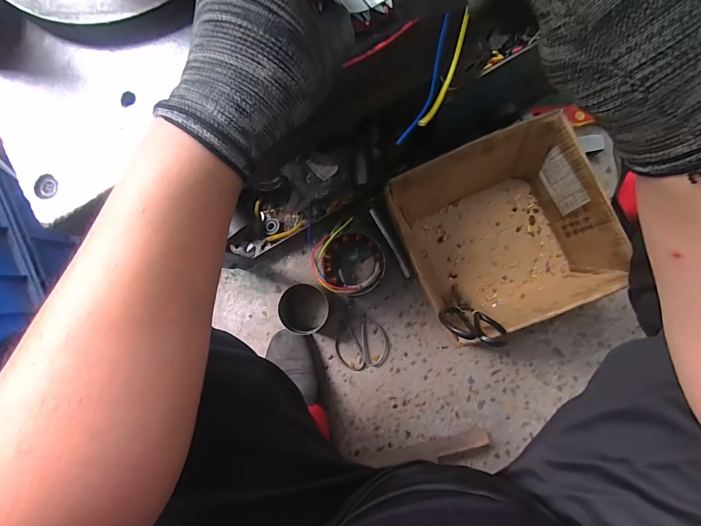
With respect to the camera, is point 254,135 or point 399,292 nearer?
point 254,135

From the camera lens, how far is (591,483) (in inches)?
13.02

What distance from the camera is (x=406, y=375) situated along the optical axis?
710mm

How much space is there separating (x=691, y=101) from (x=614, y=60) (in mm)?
38

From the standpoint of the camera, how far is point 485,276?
27.79 inches

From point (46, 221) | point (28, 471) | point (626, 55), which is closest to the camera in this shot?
point (626, 55)

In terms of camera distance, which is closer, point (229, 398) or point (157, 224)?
point (157, 224)

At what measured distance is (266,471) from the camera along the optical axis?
32.0cm

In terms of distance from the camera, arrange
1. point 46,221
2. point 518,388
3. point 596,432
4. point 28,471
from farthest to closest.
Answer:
point 518,388 → point 596,432 → point 46,221 → point 28,471

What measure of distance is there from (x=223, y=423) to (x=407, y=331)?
1.514ft

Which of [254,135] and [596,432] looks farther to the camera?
[596,432]

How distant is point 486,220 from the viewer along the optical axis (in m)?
0.713

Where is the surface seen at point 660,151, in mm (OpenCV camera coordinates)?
(135, -49, 162)

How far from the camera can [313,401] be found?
0.669 m

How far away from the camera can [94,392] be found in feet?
0.589

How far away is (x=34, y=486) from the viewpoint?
168mm

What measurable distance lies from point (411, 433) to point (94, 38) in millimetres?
725

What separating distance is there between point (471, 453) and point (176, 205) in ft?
2.328

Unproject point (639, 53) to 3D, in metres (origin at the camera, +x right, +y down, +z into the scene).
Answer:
(0.106, -0.076, 0.136)

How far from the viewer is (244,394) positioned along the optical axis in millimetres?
333

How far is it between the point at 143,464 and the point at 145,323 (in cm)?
7.7

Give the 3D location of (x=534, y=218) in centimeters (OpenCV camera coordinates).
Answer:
(34.6, -8.4, 70.2)

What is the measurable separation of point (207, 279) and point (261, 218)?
53.7 cm
